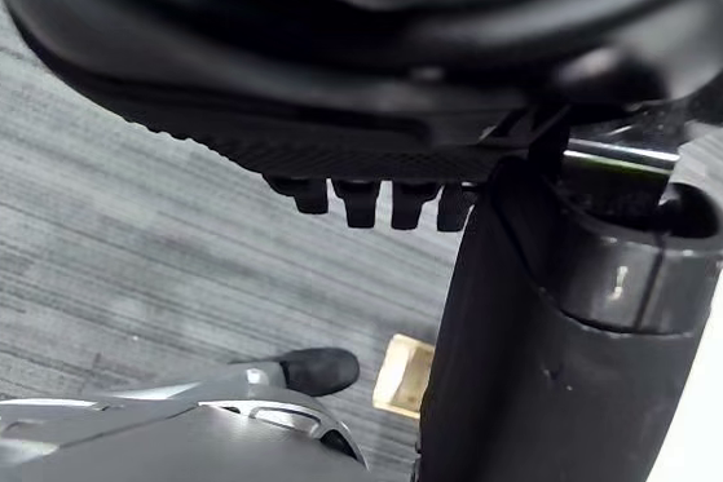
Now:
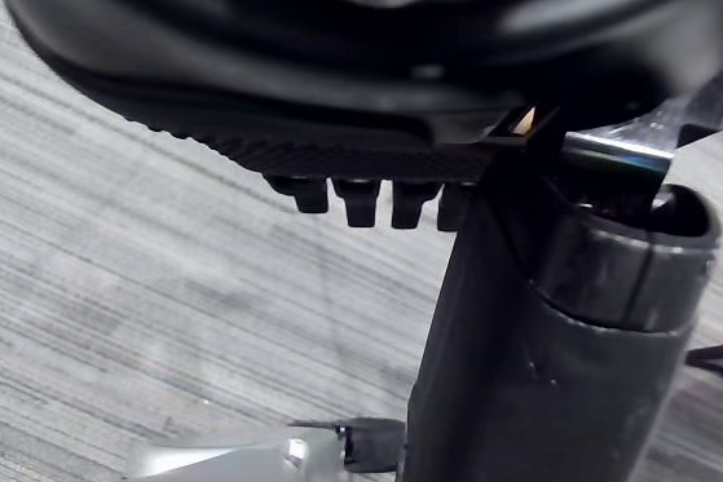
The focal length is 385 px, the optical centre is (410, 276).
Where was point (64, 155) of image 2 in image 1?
out of view
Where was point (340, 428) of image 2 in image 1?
[278, 356]
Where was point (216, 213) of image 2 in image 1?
[124, 139]
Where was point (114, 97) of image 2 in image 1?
on the gripper
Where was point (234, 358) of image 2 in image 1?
[161, 294]
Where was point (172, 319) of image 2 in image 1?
[88, 256]
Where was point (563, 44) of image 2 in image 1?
on the gripper
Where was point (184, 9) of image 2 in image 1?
on the gripper
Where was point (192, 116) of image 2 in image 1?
on the gripper
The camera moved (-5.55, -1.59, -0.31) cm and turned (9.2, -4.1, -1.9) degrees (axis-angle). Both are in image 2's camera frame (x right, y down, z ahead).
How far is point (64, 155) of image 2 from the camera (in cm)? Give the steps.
Match in image 1: out of view, so can't triangulate
Estimated depth ≈ 56.1 cm
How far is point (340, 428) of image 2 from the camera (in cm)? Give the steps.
Match in image 1: (278, 356)
Lens distortion: small
With the camera's turn undone = (278, 356) rotated by (-9.2, 4.1, 1.9) degrees = (299, 417)
Shift in x = 299 - 340 = -41 px
Pixels from centre = 299 - 410 = -111 px
Depth = (focal length · move right - pixels from centre · move ahead) / shift = (385 · (-5.55) - (-111) · (-0.31)) / (-41) = (-2136.75 - 34.41) / (-41) = -2171.16 / (-41) = 53.0 cm
